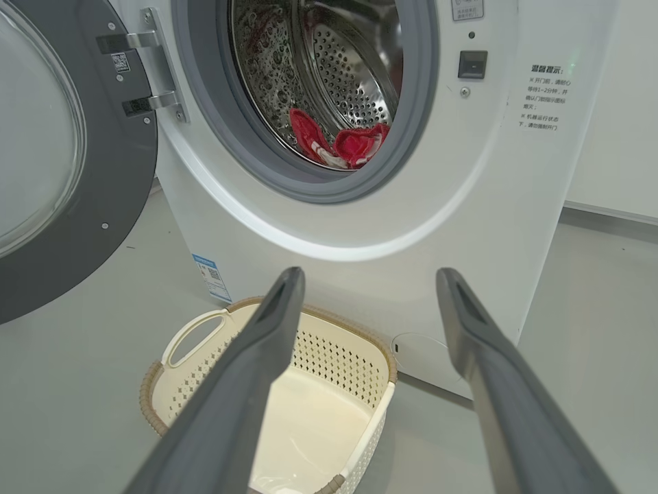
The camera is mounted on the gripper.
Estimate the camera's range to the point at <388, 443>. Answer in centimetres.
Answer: 44.2
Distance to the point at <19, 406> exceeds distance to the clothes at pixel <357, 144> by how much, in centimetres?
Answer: 10.5
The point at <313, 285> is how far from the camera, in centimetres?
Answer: 47.9
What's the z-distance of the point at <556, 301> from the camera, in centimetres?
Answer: 61.2
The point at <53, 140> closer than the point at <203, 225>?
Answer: yes
